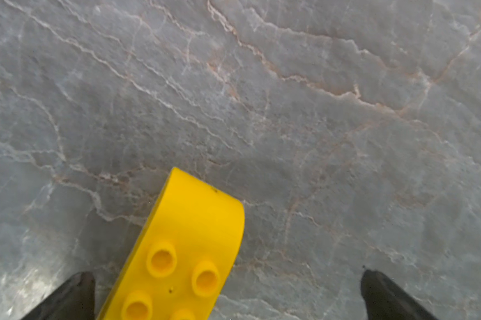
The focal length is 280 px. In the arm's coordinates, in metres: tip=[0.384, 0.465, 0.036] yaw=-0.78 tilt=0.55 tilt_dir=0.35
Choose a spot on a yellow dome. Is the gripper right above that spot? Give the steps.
Yellow dome: pixel (180, 268)
Where the gripper would land: (231, 287)
Offset right in the image ≈ -0.018 m
Offset up in the image ≈ 0.008 m
Image right, in the arm's axes = (cos(yaw), sin(yaw)) = (cos(-0.78), sin(-0.78)) = (0.711, -0.703)
Image up, in the arm's axes = (-sin(yaw), cos(yaw)) = (0.703, 0.711)
Move = offset right × image right + offset up × image up = -0.018 × (0.711, -0.703) + 0.008 × (0.703, 0.711) = (-0.007, 0.018) m
New position = tip + move = (0.384, 0.465) + (-0.007, 0.018) = (0.377, 0.483) m
Distance to move = √((-0.007)² + 0.018²) = 0.019 m
Lined up (within 0.02 m)? 0.019 < 0.02, so yes
